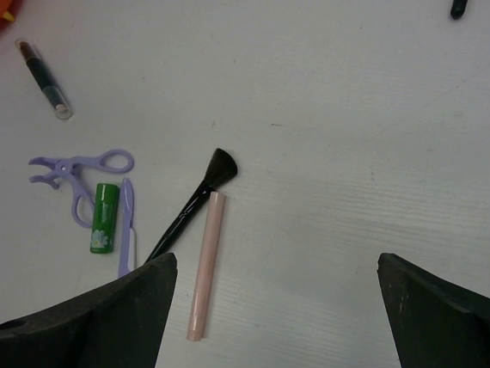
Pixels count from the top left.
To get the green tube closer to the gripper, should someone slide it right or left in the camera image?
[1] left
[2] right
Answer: [2]
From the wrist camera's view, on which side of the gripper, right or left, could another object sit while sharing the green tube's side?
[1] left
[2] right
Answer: [1]
